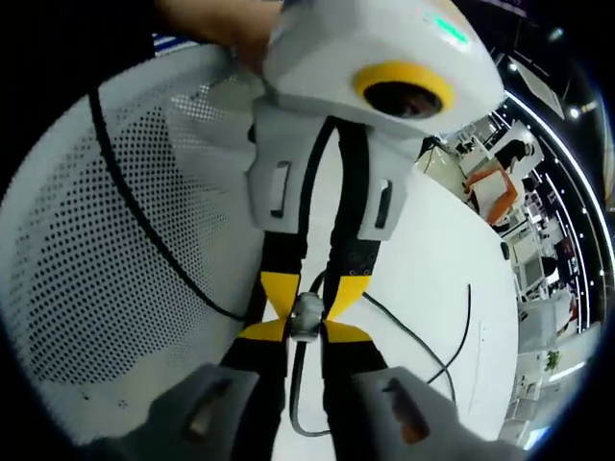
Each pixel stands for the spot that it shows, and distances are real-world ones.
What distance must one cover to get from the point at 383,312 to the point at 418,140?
0.893 feet

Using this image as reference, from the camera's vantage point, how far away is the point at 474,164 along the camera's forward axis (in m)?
2.701

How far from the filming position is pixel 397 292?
31.1 cm

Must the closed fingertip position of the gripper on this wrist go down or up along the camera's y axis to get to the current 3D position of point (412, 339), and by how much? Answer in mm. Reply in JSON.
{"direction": "down", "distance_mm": 119}

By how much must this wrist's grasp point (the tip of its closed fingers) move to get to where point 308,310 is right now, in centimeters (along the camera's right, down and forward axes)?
(-0.4, -1.6, -1.0)

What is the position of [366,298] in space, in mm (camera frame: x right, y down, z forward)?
(88, 98, 286)

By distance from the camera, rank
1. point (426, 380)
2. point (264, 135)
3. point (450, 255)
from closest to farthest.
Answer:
point (264, 135)
point (426, 380)
point (450, 255)

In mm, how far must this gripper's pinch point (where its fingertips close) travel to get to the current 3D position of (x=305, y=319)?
19

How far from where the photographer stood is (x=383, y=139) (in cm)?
8.3

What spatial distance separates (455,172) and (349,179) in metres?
3.910

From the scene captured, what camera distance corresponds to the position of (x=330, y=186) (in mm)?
367

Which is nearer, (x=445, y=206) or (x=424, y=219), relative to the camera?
(x=424, y=219)

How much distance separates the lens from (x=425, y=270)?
0.361 metres

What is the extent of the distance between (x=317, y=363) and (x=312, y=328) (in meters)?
0.154

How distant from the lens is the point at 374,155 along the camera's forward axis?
87 mm

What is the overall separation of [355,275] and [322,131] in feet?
0.257

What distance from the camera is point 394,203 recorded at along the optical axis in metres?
0.098

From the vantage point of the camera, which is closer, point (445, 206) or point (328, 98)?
point (328, 98)

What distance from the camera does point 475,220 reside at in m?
0.606

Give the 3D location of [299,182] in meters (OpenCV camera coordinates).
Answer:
(-0.004, -0.021, 0.085)

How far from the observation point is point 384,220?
3.98 inches

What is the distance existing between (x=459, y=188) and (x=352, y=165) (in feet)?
11.430

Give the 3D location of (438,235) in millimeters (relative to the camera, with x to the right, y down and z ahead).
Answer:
(328, 7, 436)

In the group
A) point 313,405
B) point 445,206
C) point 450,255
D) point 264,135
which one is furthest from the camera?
point 445,206

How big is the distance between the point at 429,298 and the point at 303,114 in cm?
39.3

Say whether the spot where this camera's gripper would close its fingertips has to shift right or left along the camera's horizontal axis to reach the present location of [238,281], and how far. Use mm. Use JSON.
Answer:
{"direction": "left", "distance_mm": 91}

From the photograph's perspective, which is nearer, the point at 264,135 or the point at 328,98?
the point at 328,98
